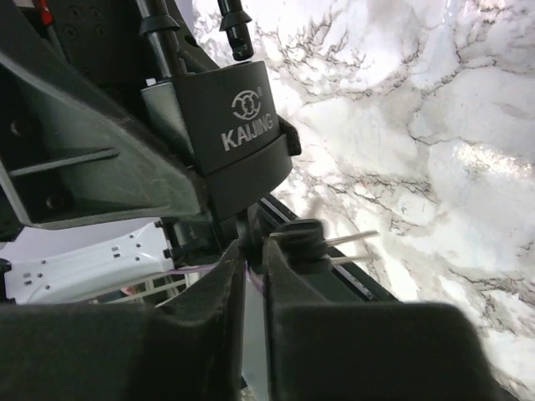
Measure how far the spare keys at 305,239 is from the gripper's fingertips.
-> 2.4 cm
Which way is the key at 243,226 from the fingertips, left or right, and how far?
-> left: 0.5 cm
